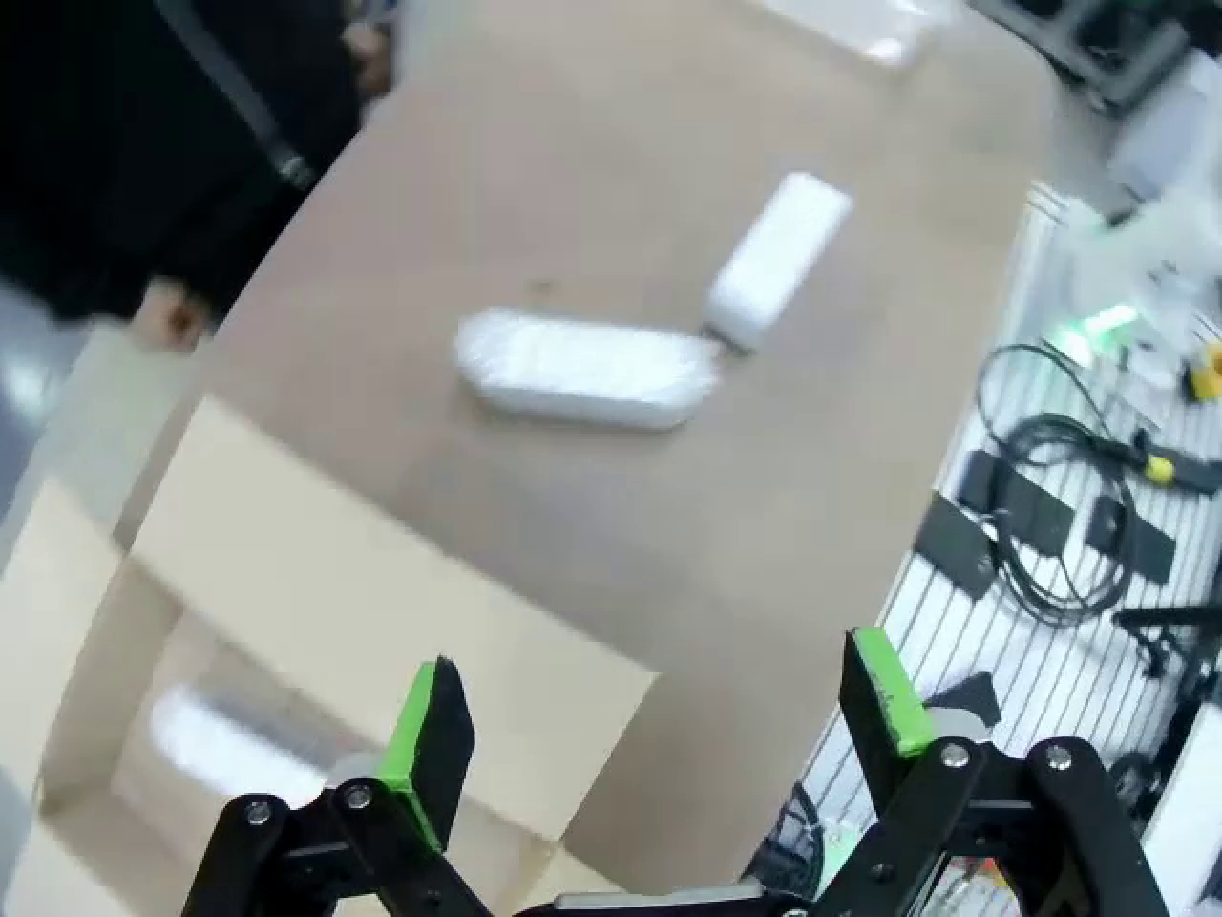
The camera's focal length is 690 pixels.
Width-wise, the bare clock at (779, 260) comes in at five centimetres.
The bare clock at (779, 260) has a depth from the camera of forty-seven centimetres.
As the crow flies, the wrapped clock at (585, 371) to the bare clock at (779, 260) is sixteen centimetres.
